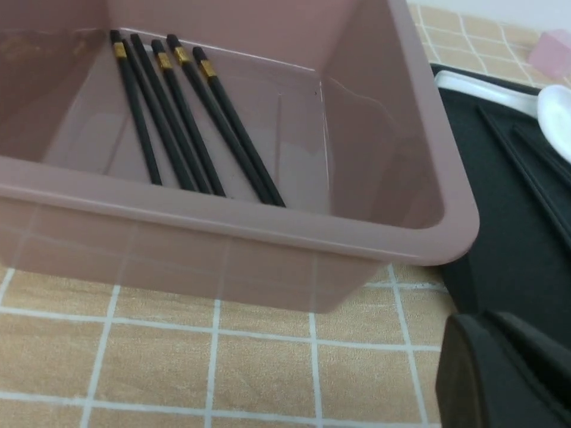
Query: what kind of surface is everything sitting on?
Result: tan surface with a pale grid of lines
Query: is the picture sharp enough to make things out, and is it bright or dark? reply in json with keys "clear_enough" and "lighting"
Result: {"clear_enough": true, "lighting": "bright"}
Query: the bin at (220, 211) vs pixel (504, 101), which is further away
Reply in plain English.
Result: Farther: pixel (504, 101)
Query: distance the bin at (220, 211) and pixel (8, 300)
Roughly is fine. Reply in plain English.
Result: That's roughly 5 inches.
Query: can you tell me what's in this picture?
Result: a pinkish-brown bin holding several black sticks with gold bands sits on a tan gridded surface, next to a black tray with a white spoon and dark sticks in it, with part of a dark gripper in the corner.
Query: If I'm looking through this camera, how far away is pixel (567, 126)? Roughly is fine. Reply in plain English.
Result: About 17 inches.
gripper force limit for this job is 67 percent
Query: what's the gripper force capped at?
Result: 67 percent
